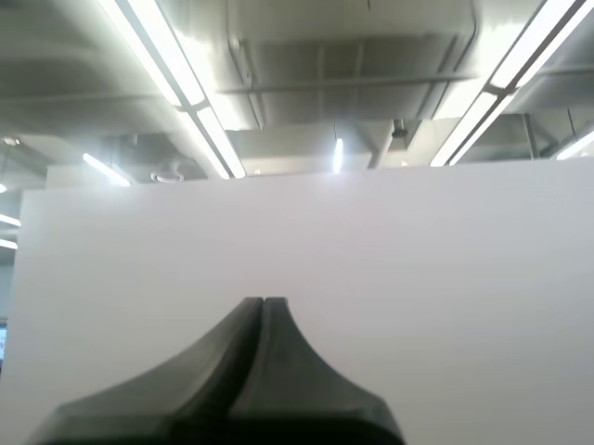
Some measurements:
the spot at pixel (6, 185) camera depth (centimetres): 353
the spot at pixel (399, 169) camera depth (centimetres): 58
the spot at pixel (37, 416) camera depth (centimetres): 53
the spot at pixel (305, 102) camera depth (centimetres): 233
